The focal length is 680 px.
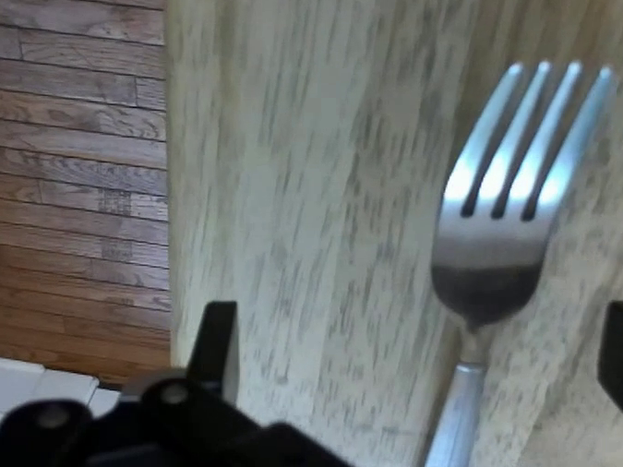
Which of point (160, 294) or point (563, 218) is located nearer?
point (563, 218)

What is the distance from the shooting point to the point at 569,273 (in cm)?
16.9

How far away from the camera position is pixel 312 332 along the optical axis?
0.623 feet

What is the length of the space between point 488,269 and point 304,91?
0.203 feet

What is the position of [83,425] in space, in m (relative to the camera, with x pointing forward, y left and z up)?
(0.105, 0.036, -0.030)

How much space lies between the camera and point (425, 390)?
19.7 centimetres

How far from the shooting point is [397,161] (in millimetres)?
157

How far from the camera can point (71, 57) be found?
46.63 inches

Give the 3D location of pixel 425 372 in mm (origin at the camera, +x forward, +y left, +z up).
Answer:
(193, -33, -40)

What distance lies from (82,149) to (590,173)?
4.114 ft

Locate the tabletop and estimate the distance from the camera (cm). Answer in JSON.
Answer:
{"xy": [300, 209], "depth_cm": 16.7}

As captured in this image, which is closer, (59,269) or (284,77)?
(284,77)

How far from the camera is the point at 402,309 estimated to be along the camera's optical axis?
18.1 cm

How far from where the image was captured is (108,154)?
4.256 feet

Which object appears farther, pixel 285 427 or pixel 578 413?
pixel 578 413

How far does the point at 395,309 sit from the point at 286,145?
0.182 feet

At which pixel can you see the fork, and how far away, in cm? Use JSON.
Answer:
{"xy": [490, 266], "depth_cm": 16.5}

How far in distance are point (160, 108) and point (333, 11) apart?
1.140 m

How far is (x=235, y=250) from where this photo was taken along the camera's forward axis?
0.176 m
